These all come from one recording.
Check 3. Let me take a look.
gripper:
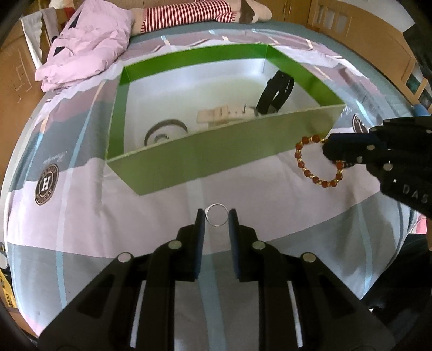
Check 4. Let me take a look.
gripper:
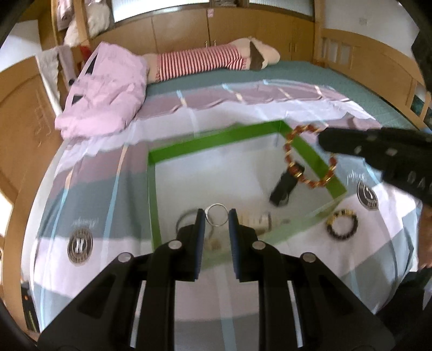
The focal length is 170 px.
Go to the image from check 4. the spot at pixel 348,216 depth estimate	8.9 inches
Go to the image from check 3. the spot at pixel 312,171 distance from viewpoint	7.4 inches
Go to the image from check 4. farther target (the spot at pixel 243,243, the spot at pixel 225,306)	the spot at pixel 225,306
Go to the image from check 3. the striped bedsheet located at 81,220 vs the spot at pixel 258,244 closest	the spot at pixel 258,244
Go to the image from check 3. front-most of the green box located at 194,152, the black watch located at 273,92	the green box
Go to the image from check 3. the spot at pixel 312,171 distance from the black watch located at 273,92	4.6 inches
